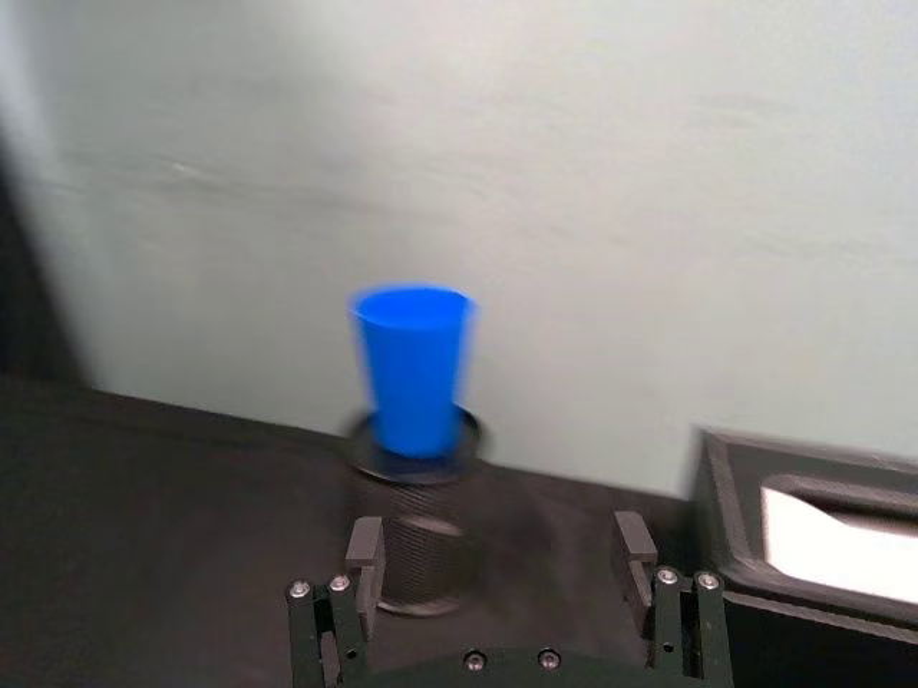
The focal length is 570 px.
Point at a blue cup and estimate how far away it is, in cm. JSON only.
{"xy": [399, 337], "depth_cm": 27.4}
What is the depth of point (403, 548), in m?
0.310
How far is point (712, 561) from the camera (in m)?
0.263
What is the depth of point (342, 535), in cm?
38.6
